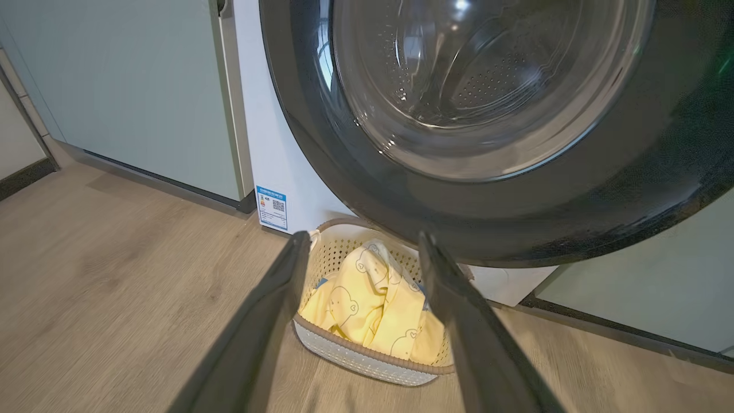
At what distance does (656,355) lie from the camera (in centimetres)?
60.4

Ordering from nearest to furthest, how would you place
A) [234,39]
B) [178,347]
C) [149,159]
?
[234,39]
[178,347]
[149,159]

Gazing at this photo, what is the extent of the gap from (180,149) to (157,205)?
0.24 metres

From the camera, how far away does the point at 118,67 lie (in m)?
0.49

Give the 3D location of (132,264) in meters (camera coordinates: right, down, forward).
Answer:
(-0.495, 0.137, 0.593)

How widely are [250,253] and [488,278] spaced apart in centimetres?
51.9

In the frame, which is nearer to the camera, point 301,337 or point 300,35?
point 300,35

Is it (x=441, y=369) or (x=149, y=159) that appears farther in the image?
(x=149, y=159)

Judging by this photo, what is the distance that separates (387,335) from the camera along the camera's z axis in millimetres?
442

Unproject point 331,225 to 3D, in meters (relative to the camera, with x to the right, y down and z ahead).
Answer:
(-0.061, 0.048, 0.539)

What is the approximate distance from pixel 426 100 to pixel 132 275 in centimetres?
66.7

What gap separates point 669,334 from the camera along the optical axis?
52.9 cm

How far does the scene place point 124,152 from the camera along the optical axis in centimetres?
64.6

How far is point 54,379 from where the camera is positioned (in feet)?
1.38

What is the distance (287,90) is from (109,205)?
654 mm

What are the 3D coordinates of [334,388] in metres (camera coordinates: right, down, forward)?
(-0.049, 0.315, 0.467)

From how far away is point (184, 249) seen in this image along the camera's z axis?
2.090 feet

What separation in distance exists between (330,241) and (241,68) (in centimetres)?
33.1

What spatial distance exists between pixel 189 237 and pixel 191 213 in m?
0.08

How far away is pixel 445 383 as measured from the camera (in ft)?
1.62

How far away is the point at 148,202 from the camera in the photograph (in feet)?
2.40

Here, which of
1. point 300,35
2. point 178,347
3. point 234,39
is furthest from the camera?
point 178,347
